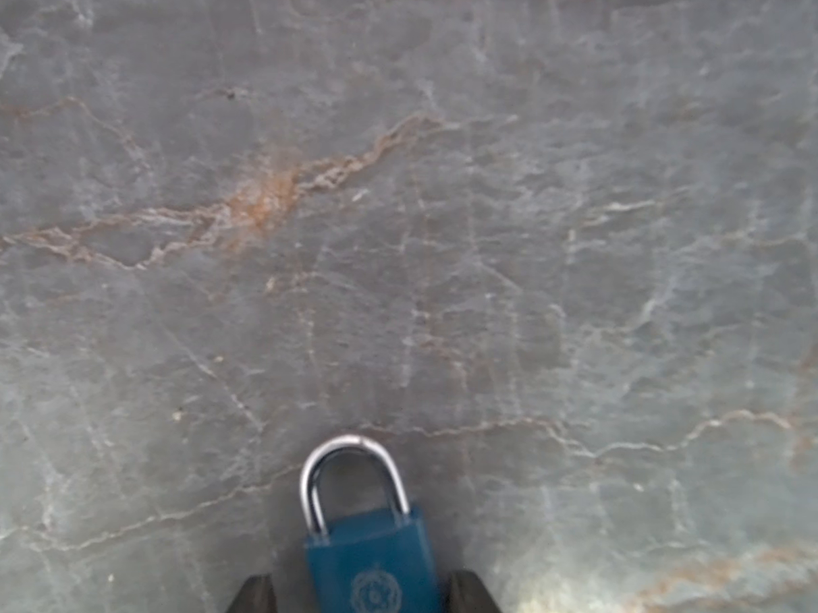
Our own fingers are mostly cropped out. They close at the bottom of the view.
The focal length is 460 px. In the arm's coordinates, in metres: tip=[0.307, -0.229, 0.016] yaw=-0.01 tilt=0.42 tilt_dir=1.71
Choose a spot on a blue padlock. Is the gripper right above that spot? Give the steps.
Blue padlock: at (367, 555)
Spot straight below the gripper: (347, 608)
Gap right in the image ≈ 0.005 m
Gap up in the image ≈ 0.011 m
Image right, in the arm's axes = (cos(yaw), sin(yaw)) = (cos(-0.01), sin(-0.01)) = (1.000, -0.010)
Image up, in the arm's axes = (-sin(yaw), cos(yaw)) = (0.010, 1.000)
Move = gap right × image right + gap up × image up = 0.005 × (1.000, -0.010) + 0.011 × (0.010, 1.000) = (0.005, 0.011) m
Target = tip + move = (0.307, -0.229) + (0.005, 0.011) = (0.312, -0.218) m
Distance to move = √(0.005² + 0.011²) = 0.012 m
Lined up (within 0.02 m)? 0.012 < 0.02, so yes
